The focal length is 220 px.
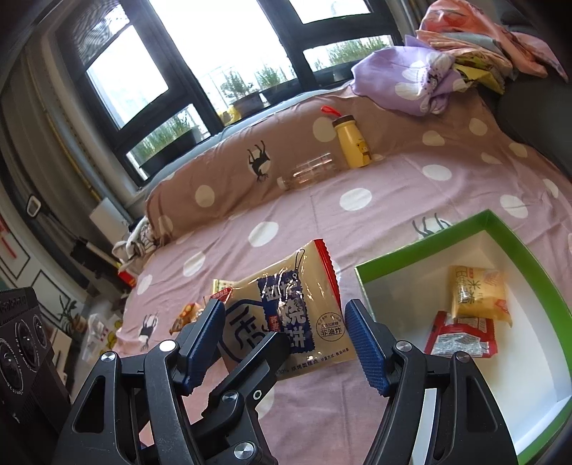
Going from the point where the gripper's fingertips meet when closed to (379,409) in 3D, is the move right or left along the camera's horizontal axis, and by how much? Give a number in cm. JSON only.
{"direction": "right", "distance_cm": 9.6}

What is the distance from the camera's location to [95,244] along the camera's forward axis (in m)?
1.020

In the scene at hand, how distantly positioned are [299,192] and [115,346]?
0.623 metres

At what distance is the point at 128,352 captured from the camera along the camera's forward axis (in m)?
0.371

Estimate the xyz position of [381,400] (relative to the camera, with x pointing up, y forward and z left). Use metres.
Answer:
(-0.160, 0.170, -0.101)

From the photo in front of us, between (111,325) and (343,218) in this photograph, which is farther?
(111,325)

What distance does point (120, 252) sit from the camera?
645 millimetres

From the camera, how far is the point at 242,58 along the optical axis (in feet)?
2.901

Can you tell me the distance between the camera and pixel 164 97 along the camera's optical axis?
886 mm

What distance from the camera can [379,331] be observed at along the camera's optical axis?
85 mm

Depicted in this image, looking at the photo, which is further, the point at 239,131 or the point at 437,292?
the point at 239,131

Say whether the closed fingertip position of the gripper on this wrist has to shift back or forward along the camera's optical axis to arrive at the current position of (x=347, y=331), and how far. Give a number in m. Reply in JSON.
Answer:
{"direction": "back", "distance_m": 0.021}

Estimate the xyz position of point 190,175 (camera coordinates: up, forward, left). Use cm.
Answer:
(21.4, 61.2, 28.8)

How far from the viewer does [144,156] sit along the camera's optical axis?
1.148 metres

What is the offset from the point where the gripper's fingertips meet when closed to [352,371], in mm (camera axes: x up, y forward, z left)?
(-105, 80, -75)

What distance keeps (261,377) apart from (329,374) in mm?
172

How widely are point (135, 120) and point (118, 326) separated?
3.700ft

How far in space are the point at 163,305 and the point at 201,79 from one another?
1.157m

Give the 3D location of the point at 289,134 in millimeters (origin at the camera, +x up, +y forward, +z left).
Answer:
(296, 541, -14)

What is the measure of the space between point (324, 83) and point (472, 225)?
3.845 ft

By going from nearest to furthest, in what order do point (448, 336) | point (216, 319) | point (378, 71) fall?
point (216, 319) < point (448, 336) < point (378, 71)

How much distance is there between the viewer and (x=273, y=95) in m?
1.053

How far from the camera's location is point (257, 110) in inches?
43.89

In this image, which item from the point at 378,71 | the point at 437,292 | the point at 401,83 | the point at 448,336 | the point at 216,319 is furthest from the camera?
the point at 378,71

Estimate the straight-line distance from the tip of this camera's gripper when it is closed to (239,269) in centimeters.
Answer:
30.4

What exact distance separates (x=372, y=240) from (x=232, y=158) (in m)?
0.450
